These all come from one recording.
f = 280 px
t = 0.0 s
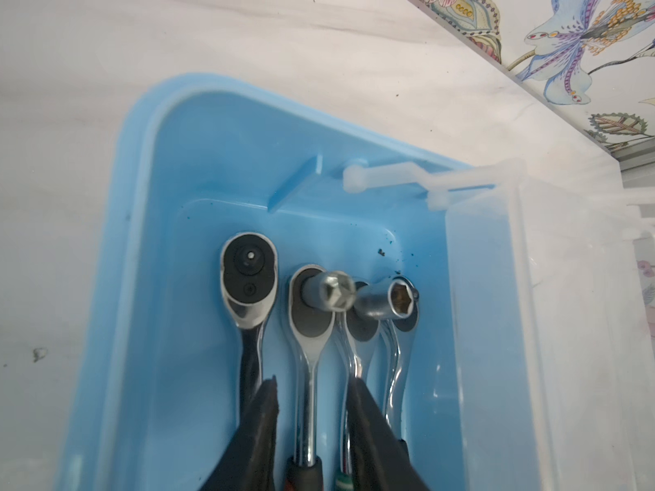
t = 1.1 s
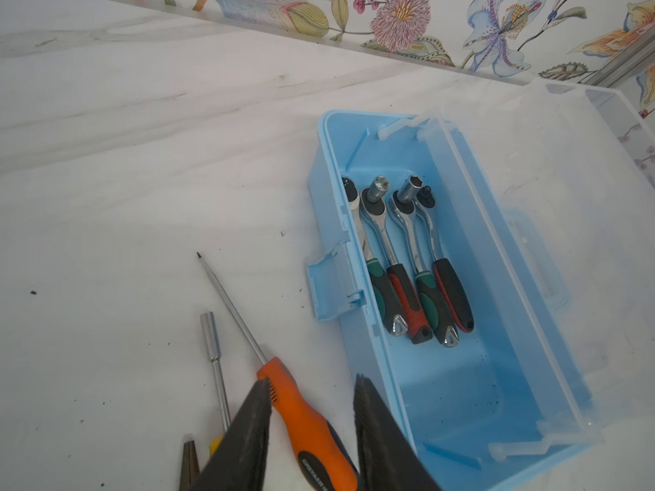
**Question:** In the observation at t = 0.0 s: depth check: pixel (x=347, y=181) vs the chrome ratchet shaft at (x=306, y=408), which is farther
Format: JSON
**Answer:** {"result": "chrome ratchet shaft at (x=306, y=408)"}

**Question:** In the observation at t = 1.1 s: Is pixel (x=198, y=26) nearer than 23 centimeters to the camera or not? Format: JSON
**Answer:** {"result": false}

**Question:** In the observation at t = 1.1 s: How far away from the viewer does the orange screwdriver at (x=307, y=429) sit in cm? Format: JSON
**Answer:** {"result_cm": 18.5}

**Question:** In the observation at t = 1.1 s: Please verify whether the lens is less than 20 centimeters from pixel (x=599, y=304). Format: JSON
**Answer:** {"result": false}

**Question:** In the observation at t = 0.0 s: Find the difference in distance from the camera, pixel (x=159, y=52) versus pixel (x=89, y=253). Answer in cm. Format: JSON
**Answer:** {"result_cm": 2.5}

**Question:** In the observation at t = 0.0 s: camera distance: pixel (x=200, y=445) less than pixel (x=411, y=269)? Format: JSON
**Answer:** {"result": true}

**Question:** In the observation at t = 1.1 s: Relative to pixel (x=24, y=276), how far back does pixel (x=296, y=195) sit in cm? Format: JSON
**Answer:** {"result_cm": 9.5}

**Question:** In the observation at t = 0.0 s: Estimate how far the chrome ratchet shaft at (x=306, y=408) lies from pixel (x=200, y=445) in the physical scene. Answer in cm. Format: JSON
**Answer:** {"result_cm": 4.6}

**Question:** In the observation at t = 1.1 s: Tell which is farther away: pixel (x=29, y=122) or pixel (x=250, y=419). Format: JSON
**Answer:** {"result": "pixel (x=29, y=122)"}

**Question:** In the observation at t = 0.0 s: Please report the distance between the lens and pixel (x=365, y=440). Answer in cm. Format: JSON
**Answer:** {"result_cm": 6.9}

